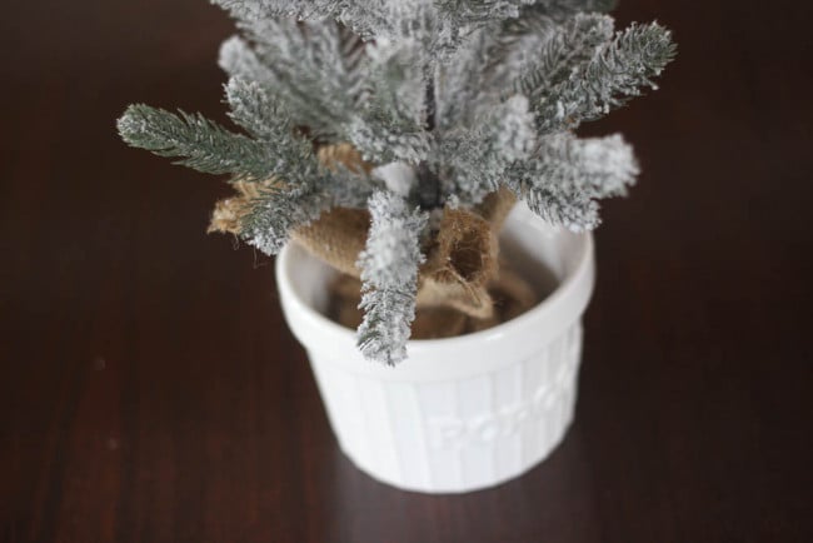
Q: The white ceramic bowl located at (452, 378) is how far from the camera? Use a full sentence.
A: The scene depth at the white ceramic bowl located at (452, 378) is 49.7 centimetres.
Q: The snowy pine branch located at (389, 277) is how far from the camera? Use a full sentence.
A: The scene depth at the snowy pine branch located at (389, 277) is 41.2 centimetres.
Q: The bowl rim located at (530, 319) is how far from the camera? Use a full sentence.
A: The scene depth at the bowl rim located at (530, 319) is 49.4 centimetres.
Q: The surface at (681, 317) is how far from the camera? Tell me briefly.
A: The scene depth at the surface at (681, 317) is 60.8 centimetres.
